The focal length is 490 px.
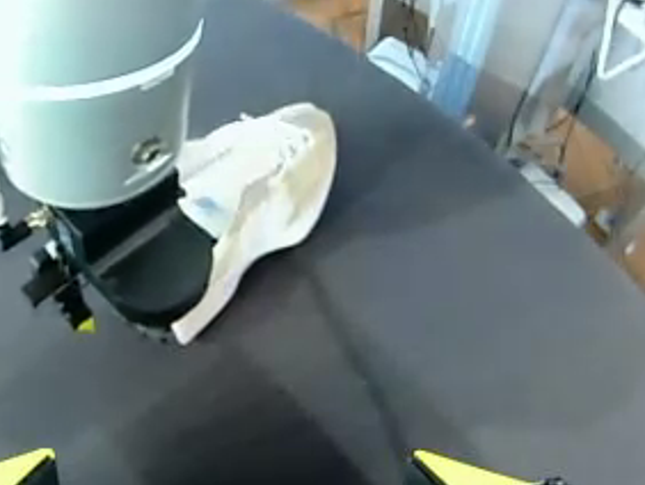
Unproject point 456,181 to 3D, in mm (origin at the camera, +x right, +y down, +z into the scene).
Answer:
(157, -71, 547)

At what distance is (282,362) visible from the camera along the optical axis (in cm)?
42.4

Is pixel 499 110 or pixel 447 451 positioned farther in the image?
pixel 499 110

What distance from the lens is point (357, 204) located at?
1.697 ft

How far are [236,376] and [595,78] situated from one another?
110.9 centimetres

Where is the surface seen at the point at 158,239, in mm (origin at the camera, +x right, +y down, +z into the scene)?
(-93, -3, 267)

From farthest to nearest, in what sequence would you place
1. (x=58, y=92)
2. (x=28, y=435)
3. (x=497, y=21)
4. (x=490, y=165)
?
(x=497, y=21)
(x=490, y=165)
(x=28, y=435)
(x=58, y=92)

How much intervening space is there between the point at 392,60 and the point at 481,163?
83.5cm

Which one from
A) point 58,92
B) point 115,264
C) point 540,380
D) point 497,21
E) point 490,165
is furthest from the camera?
point 497,21

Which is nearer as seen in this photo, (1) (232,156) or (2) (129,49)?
(2) (129,49)

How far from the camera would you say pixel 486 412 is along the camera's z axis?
1.367 ft

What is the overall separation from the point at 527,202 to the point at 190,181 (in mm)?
386

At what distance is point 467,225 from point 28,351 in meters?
0.477

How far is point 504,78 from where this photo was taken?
840 mm

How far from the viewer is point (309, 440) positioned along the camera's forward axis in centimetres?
39.2

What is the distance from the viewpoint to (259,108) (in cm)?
57.9

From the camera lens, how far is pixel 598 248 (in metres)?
0.524

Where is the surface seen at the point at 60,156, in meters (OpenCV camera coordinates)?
(-0.100, -0.035, 0.166)

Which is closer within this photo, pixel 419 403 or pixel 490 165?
pixel 419 403

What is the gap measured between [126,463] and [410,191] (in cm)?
40.0

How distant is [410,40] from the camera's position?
1439 millimetres

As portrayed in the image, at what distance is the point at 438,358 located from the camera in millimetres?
440

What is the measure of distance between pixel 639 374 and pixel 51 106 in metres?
0.580
